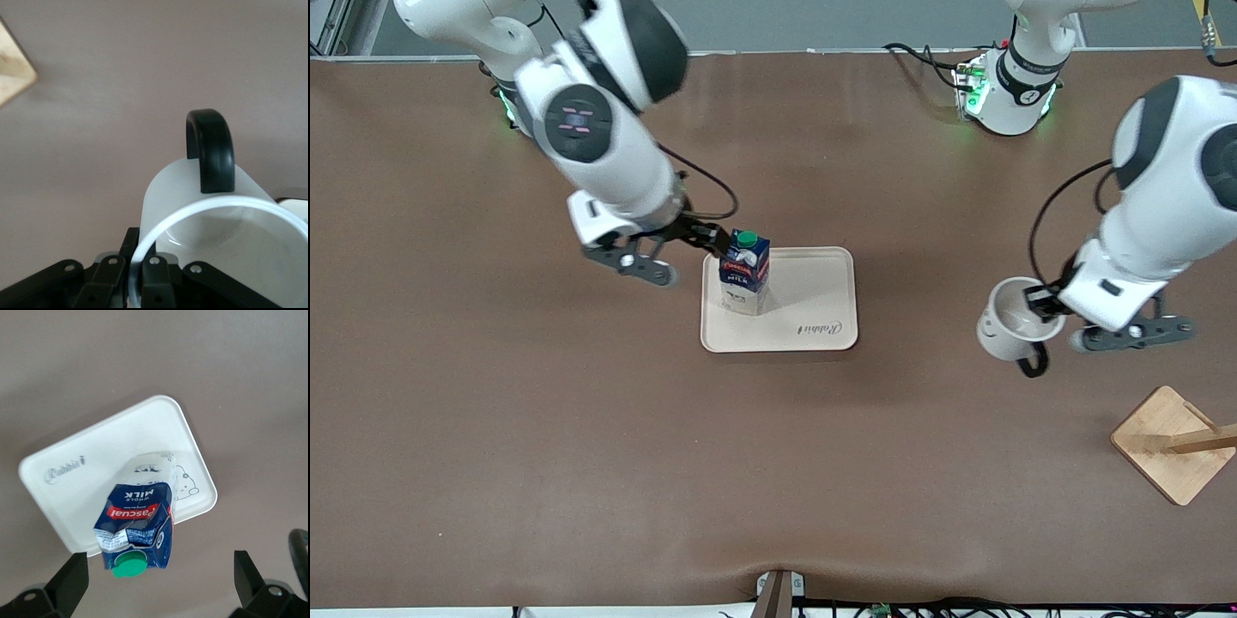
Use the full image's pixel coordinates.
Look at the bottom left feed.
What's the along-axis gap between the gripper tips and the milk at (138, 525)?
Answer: 8.4 cm
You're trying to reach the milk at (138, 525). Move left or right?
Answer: left
